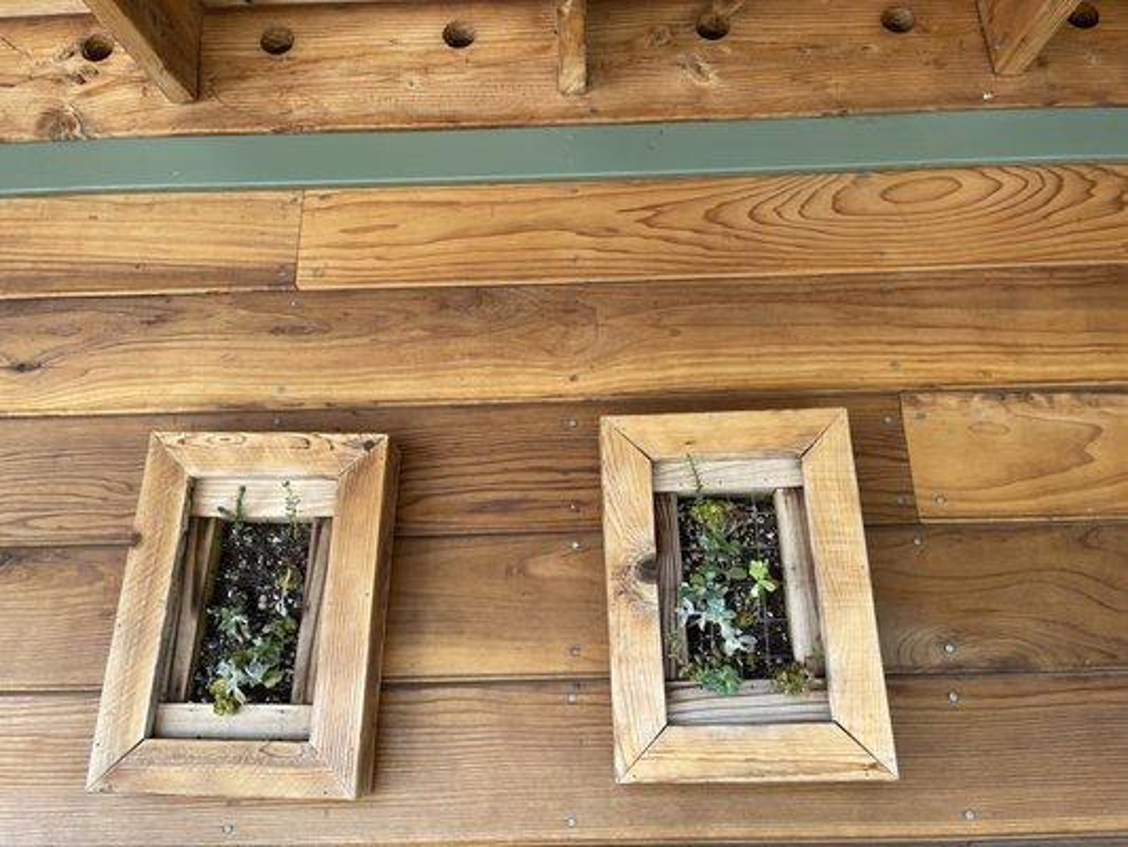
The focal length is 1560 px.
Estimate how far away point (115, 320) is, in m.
2.040
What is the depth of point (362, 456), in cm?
186.4
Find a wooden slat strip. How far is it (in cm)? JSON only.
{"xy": [193, 604], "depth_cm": 180.8}
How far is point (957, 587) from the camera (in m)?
1.865
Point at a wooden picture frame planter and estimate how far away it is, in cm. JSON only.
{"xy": [813, 600], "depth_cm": 177.9}
